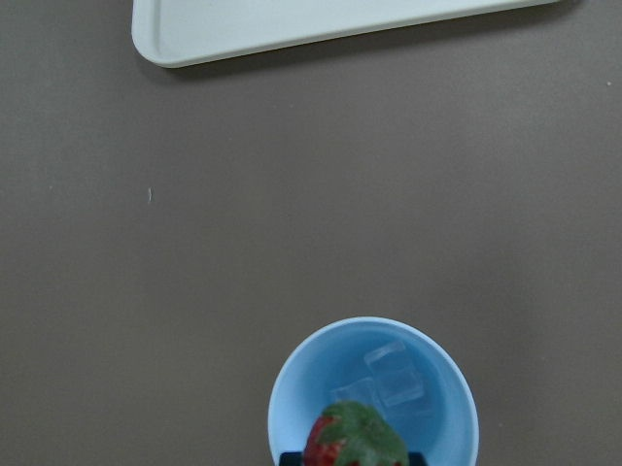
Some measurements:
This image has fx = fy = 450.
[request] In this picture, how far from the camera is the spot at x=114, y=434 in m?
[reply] 0.272 meters.
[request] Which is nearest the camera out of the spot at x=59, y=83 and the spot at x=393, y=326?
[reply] The spot at x=393, y=326.
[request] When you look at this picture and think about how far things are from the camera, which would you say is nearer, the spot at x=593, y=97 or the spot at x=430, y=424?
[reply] The spot at x=430, y=424.
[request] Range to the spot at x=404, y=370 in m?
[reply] 0.230 meters.
